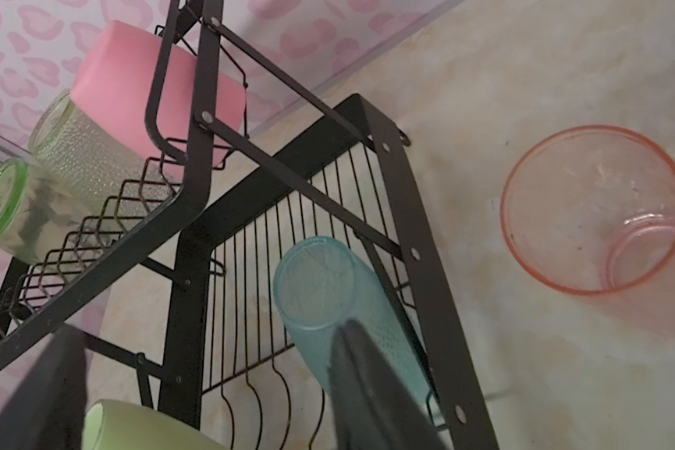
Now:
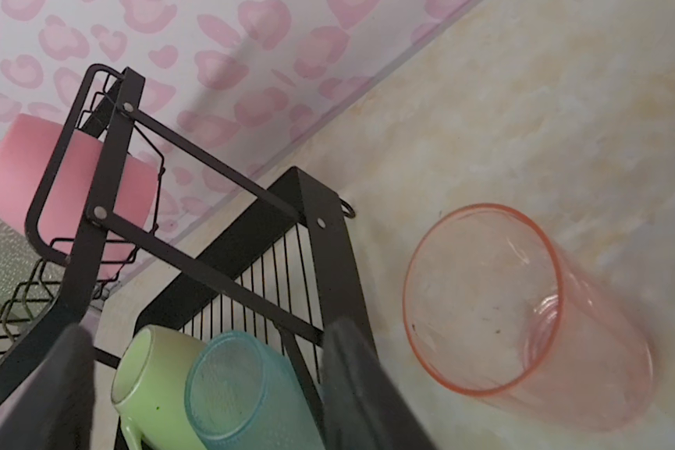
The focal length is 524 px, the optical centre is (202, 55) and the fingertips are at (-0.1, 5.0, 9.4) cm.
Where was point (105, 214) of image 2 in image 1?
[211, 118]
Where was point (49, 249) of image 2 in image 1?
[169, 146]
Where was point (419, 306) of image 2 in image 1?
[517, 218]
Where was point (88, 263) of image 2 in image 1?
[202, 162]
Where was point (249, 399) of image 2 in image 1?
[338, 297]
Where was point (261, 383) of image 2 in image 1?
[348, 284]
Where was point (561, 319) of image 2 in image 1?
out of view
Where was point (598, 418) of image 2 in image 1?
out of view
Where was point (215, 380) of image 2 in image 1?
[304, 277]
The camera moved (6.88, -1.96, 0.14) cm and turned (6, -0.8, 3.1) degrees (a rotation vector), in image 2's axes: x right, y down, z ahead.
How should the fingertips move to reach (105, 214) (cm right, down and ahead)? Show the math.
Match in image 1: (211, 118)
Lens distortion: small
Without the rotation = (211, 118) rotated by (-6, 0.8, -3.1) degrees = (224, 174)
Shift in x = 224 - 105 = 119 px
Pixels from centre = 224 - 202 = 22 px
Depth = (focal length × move right - pixels from centre × move ahead) / shift = (524 × 6.88 - 22 × 0.14) / 119 = (3605.12 - 3.08) / 119 = 3602.04 / 119 = 30.3 cm
Right of the camera ≈ -5.6 cm
Down from the camera ≈ 8.6 cm
Offset = (right, down, depth) - fingertips = (-5.6, 8.6, 30.3) - (-0.1, 5.0, 9.4) = (-5.5, 3.6, 20.9) cm
Between the fingers? no
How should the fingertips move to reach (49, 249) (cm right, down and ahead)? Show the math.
Match in image 1: (169, 146)
Lens distortion: small
Without the rotation = (169, 146) rotated by (-6, 0.8, -3.1) degrees = (182, 205)
Shift in x = 182 - 49 = 133 px
Pixels from centre = 182 - 202 = -20 px
Depth = (focal length × move right - pixels from centre × move ahead) / shift = (524 × 6.88 - (-20) × 0.14) / 133 = (3605.12 - (-2.8)) / 133 = 3607.92 / 133 = 27.1 cm
Right of the camera ≈ -7.9 cm
Down from the camera ≈ 9.4 cm
Offset = (right, down, depth) - fingertips = (-7.9, 9.4, 27.1) - (-0.1, 5.0, 9.4) = (-7.8, 4.4, 17.7) cm
Between the fingers? no
